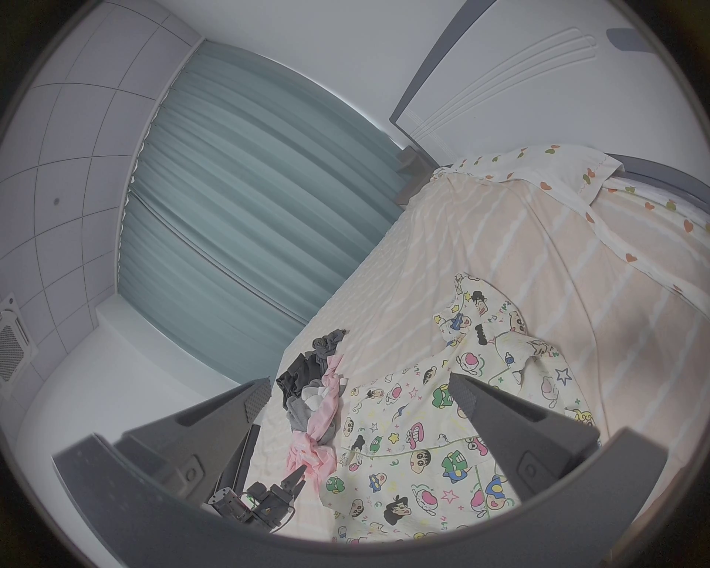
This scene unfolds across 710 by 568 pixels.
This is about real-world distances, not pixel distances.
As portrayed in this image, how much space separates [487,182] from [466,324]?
0.376 metres

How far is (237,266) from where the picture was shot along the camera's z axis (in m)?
1.562

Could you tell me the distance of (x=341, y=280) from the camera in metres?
1.667

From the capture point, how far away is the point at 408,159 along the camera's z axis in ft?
3.786

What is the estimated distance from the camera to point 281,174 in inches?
50.35

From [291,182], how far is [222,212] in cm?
66.6

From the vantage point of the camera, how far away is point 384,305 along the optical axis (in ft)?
2.329

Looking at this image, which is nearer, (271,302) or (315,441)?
(315,441)

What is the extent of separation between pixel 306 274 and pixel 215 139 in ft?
4.593

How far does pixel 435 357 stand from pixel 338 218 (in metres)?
1.308

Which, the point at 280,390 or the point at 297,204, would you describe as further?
the point at 297,204

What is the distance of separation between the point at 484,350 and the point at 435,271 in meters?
0.291

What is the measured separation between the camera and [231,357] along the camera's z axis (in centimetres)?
200.6

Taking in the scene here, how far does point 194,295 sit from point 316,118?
2026 mm

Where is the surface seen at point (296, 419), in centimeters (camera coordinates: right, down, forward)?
(-18.5, 43.3, 51.5)

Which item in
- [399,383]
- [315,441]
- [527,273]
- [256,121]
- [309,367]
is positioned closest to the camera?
[527,273]

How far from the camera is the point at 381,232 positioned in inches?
60.08

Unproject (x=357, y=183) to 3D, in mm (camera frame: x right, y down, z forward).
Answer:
(20, -780, 1384)

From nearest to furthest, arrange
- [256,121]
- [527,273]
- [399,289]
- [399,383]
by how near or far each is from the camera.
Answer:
[527,273] < [399,383] < [399,289] < [256,121]

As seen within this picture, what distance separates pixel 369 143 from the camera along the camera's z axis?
4.122ft

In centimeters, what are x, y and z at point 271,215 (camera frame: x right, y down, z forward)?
(-65.8, -54.6, 140.2)

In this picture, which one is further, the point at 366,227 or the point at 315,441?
the point at 366,227

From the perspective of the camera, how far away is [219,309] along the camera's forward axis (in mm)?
1734
